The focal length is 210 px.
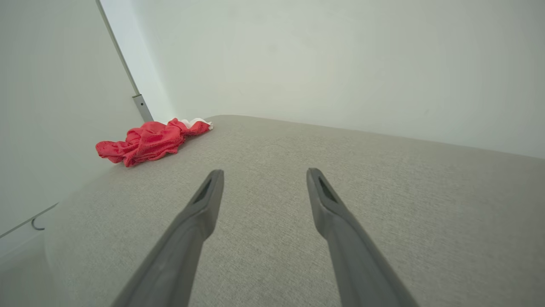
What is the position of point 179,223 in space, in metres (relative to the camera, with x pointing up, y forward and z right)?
(-0.020, 0.076, -0.034)

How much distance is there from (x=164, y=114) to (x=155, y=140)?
799mm

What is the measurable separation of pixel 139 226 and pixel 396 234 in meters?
0.318

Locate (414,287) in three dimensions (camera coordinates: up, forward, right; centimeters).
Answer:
(-9.3, 16.0, 11.1)

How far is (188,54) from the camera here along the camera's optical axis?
0.816m

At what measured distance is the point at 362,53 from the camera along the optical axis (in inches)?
18.80

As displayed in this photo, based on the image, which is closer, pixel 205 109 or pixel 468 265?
pixel 468 265

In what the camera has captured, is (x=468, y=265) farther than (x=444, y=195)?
No

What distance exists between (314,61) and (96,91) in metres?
0.928

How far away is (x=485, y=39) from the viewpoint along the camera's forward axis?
34.9 centimetres

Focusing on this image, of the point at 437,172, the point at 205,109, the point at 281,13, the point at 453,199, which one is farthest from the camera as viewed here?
the point at 205,109

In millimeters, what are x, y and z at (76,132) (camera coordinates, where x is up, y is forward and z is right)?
(156, 853, -834)

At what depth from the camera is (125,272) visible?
0.238 m

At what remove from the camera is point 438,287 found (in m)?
0.157

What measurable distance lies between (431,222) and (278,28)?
0.584 m

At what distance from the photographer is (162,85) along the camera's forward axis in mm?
1042

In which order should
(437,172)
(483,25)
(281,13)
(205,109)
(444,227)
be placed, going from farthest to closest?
1. (205,109)
2. (281,13)
3. (483,25)
4. (437,172)
5. (444,227)

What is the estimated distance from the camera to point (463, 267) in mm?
164

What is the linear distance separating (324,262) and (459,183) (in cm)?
19.1

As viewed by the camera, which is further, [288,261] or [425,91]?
[425,91]

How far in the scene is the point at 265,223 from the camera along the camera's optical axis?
9.40 inches

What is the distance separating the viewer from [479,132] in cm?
42.1

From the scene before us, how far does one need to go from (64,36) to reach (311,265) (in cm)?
117.9
